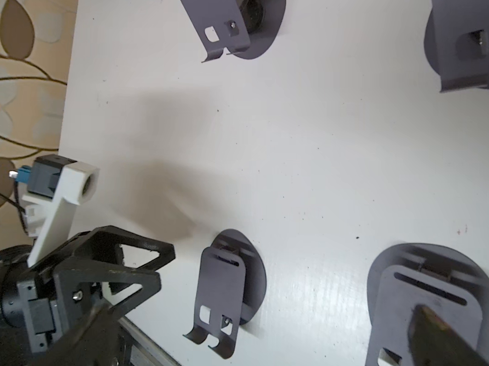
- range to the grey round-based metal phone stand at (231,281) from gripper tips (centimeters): 21.3
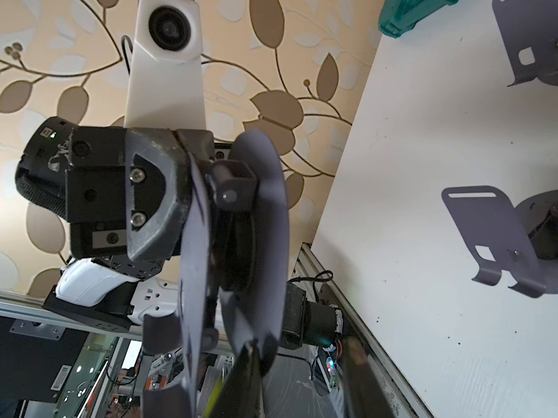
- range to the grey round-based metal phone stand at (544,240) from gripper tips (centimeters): 26.4
